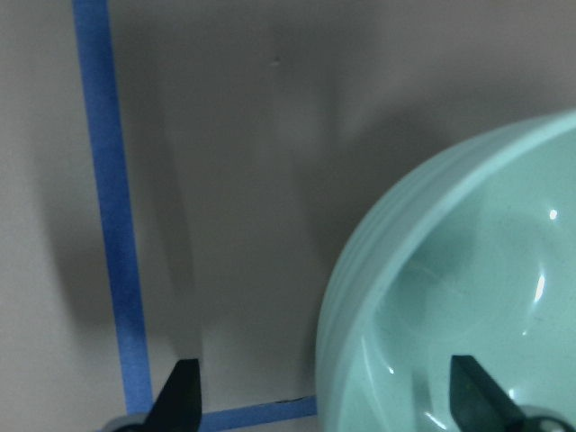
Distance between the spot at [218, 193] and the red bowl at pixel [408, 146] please This image doesn't seem to have a red bowl in it.
